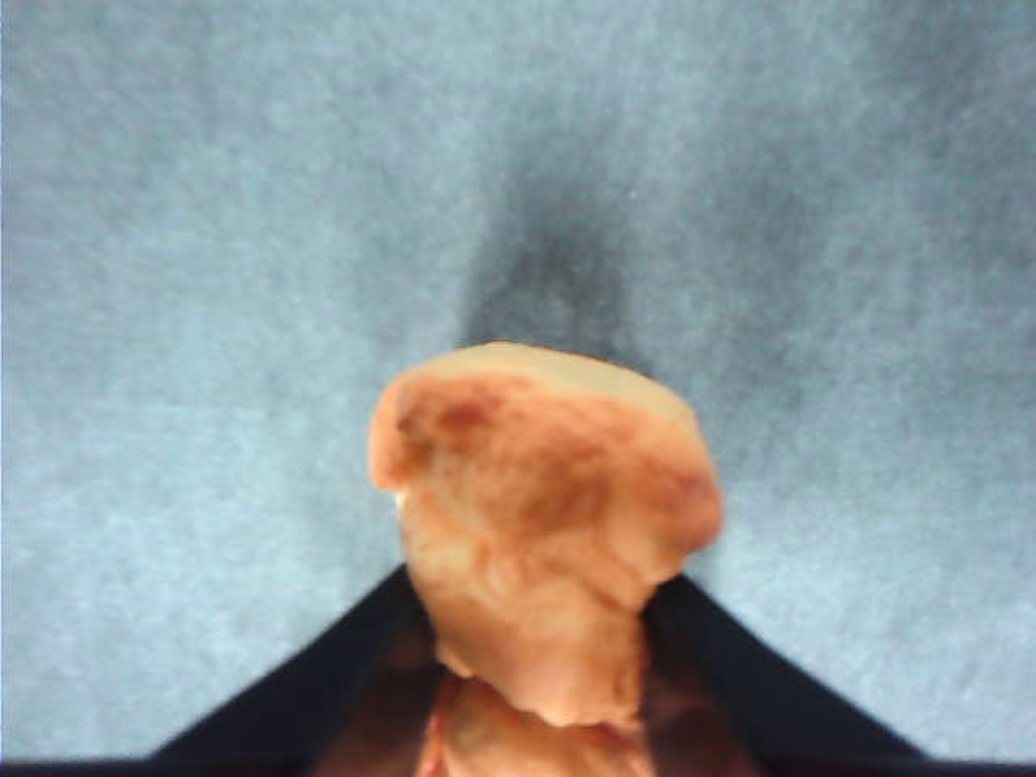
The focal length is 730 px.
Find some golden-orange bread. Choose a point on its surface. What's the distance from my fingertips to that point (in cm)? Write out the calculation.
Where the fingertips would meet: at (536, 561), depth ~ 12.3 cm
Golden-orange bread: at (552, 478), depth ~ 8.7 cm
Forward = object depth - fingertip depth = 8.7 - 12.3 = -3.6 cm
Right of the fingertips ~ 0.2 cm
Down from the fingertips ~ -1.9 cm
Total distance = sqrt(forward**2 + right**2 + down**2) = sqrt((-3.6)**2 + 0.2**2 + (-1.9)**2) = 4.1 cm
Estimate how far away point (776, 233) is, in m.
0.121
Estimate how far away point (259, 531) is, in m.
0.153
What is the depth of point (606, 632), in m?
0.087
